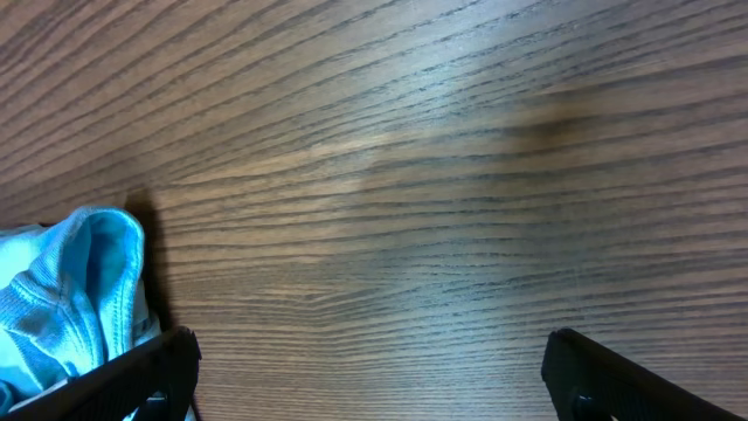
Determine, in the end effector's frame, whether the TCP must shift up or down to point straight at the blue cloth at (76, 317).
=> Go down.
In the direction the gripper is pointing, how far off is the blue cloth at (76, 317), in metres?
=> 0.075 metres more.
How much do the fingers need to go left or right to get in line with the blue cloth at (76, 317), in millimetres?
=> 147 millimetres left, more or less.
